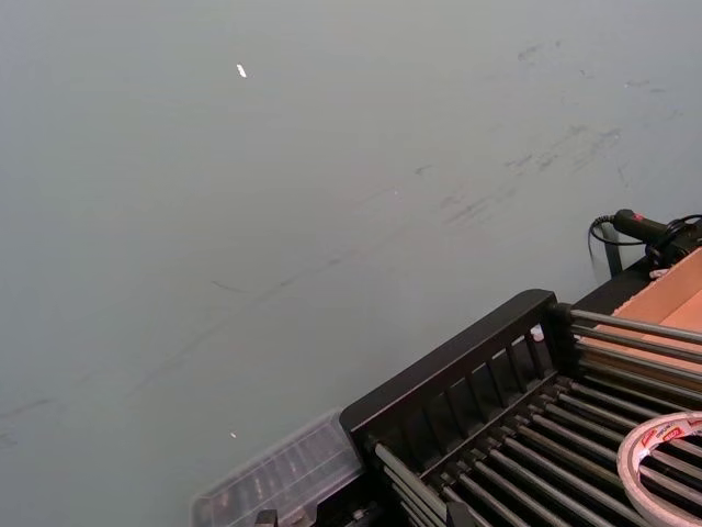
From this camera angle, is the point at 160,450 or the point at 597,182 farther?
the point at 597,182

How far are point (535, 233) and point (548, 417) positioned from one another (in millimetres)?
243

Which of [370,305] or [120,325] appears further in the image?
[370,305]

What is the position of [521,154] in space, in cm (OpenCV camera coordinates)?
(19.7, -12.9, 51.2)

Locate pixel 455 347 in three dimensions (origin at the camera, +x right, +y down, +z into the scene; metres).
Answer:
(0.094, 0.078, 0.405)

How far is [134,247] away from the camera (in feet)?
1.248

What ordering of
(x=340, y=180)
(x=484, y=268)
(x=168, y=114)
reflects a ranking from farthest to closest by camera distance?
(x=484, y=268), (x=340, y=180), (x=168, y=114)

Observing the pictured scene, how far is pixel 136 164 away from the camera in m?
0.364

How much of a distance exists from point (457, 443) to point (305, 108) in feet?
1.092

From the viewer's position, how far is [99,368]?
0.396 m

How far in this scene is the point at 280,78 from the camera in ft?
1.239

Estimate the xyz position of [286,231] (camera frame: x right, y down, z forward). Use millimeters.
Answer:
(-66, -32, 422)

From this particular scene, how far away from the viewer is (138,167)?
36.5cm

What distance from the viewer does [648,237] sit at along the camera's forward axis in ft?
1.729

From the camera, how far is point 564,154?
0.541m

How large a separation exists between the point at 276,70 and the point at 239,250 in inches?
6.47

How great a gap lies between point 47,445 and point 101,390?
0.069 m

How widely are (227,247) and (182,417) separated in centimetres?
17.7

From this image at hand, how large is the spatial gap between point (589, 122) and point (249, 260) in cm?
45.4

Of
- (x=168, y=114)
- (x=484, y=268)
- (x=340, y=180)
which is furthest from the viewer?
(x=484, y=268)

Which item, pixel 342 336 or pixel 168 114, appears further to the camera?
pixel 342 336

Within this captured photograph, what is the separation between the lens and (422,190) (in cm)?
46.9

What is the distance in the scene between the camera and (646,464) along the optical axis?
0.282 meters
